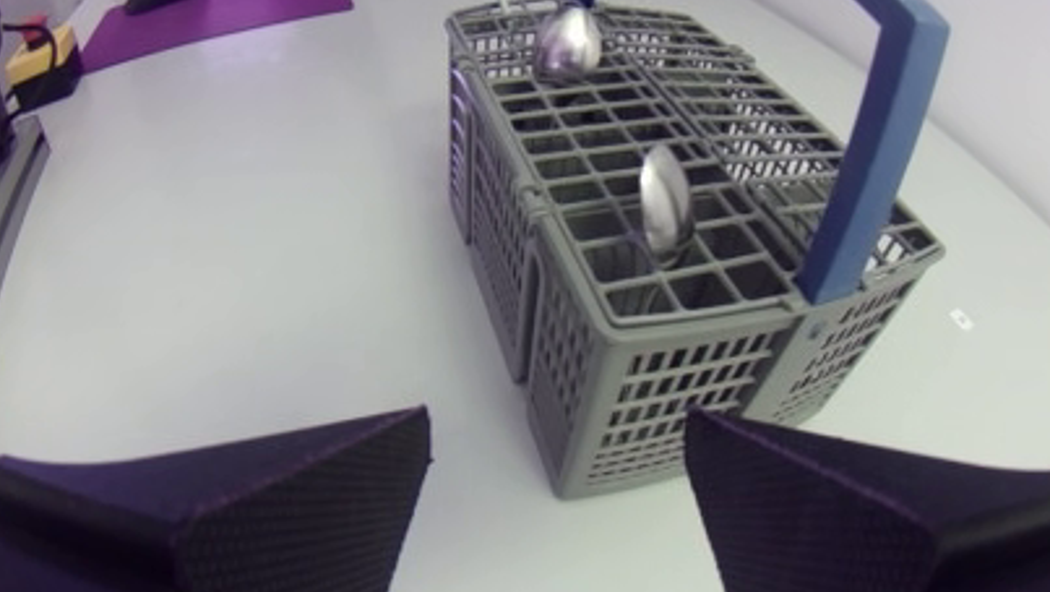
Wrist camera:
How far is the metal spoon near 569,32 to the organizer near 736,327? The distance is about 139 mm.
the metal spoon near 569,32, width I'd estimate 27 mm.
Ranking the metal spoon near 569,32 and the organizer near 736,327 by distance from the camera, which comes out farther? I think the metal spoon.
